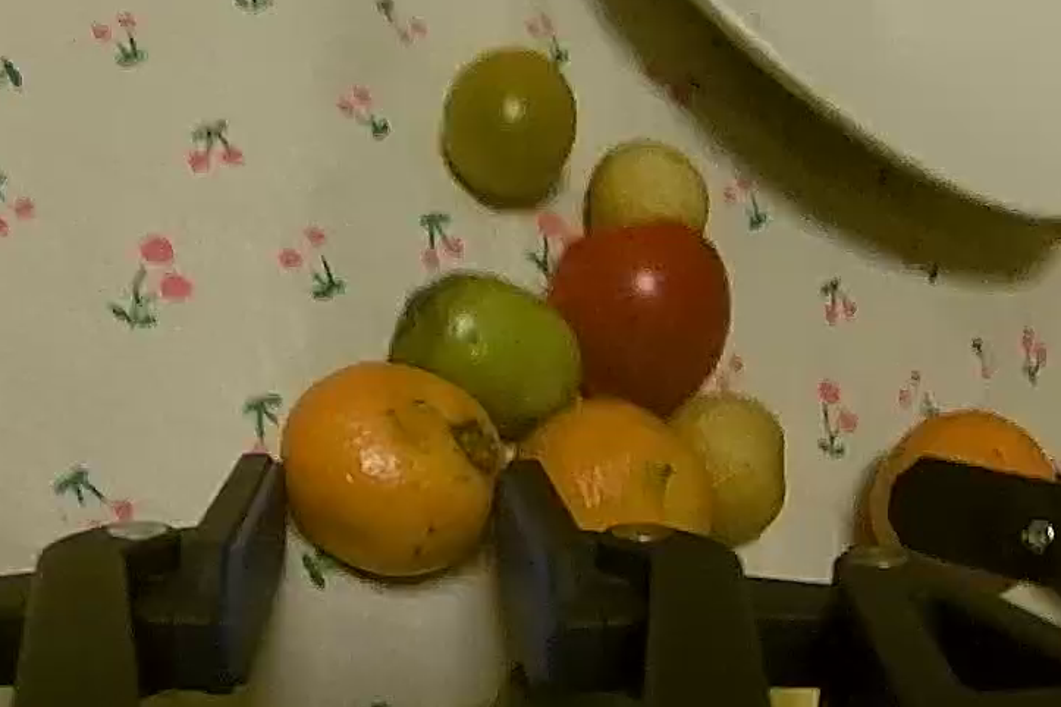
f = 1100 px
Which of the pale round fruit at pixel 728,429 or the green tomato at pixel 508,123 would a right-to-left scan of the image pass over second? The green tomato.
If the column index for the green tomato at pixel 508,123 were accidentally copied from the pale round fruit at pixel 728,429, would it be too small or too large, with columns numbered left to right? Too large.
